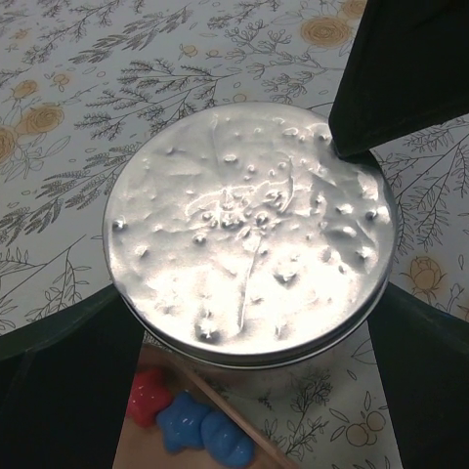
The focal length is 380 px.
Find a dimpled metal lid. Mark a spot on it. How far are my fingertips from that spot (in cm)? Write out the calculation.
Where the fingertips would meet: at (257, 284), depth ≈ 14.9 cm
Dimpled metal lid: at (250, 239), depth ≈ 10.4 cm
Ahead = object depth − fingertip depth = 10.4 − 14.9 = -4.5 cm
Right of the fingertips ≈ -0.1 cm
Down from the fingertips ≈ -1.8 cm
Total distance = √(ahead² + right² + down²) = √((-4.5)² + (-0.1)² + (-1.8)²) = 4.8 cm
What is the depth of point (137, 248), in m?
0.10
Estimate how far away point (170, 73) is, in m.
0.28
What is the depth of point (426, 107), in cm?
9.0
